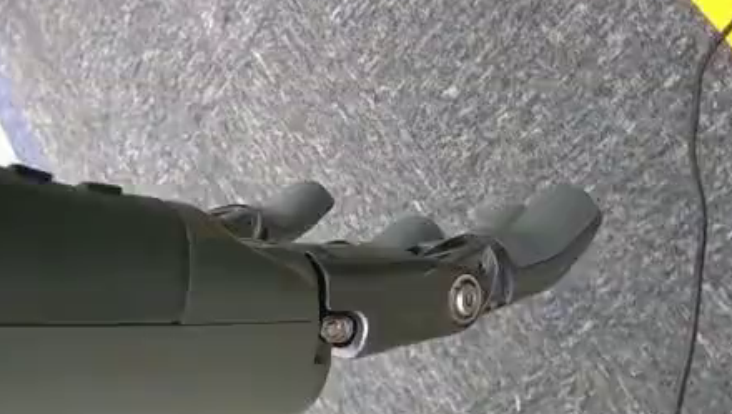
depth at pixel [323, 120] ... 723mm
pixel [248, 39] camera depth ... 762mm
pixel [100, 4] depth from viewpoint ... 915mm
